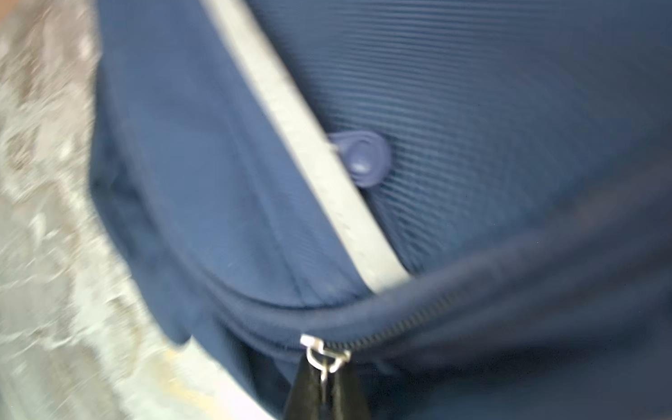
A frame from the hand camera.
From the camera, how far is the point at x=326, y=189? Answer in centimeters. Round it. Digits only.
8
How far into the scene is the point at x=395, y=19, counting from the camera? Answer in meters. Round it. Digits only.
0.08
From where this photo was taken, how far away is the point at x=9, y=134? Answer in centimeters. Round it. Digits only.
30
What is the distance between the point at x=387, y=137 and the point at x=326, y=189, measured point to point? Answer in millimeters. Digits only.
21
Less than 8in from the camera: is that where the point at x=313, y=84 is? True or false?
true
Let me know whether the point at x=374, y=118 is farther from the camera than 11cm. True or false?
false
